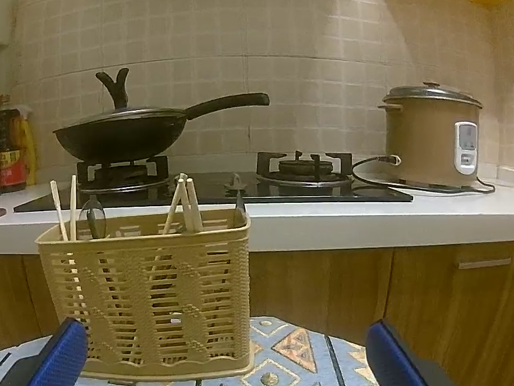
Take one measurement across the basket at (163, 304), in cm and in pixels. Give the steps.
True size ~ 16.0 cm
Edge pixels: (141, 215), (153, 380)
Apparent size = sqrt((153 - 141)**2 + (380 - 215)**2) = 165 px
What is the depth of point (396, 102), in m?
0.729
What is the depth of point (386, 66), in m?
0.942
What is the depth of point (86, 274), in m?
0.272
